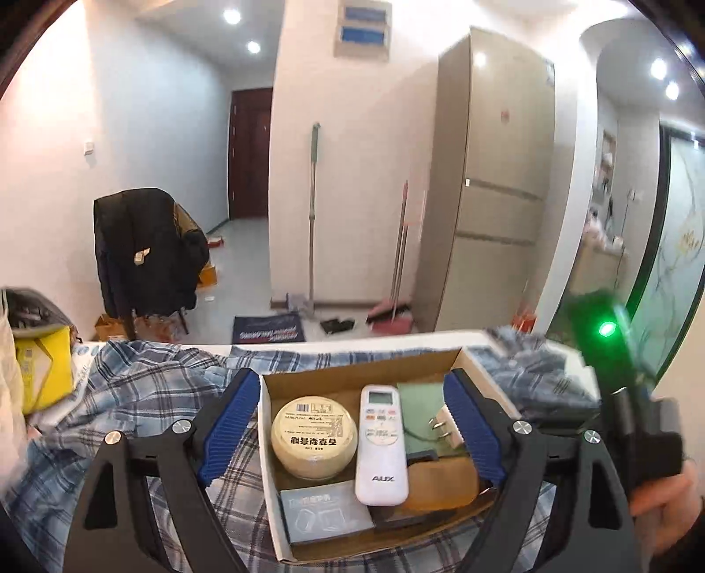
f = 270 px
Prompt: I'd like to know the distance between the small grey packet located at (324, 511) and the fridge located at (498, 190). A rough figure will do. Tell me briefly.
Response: About 1317 mm.

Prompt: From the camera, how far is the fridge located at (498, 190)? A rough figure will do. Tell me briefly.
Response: Somewhere near 1055 mm.

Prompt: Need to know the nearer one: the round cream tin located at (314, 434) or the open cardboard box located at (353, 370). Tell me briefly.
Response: Going with the round cream tin.

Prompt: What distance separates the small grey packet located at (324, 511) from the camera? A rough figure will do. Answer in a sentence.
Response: I'd say 150 mm.

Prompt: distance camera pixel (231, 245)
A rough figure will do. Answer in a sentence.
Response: It's about 2927 mm away.

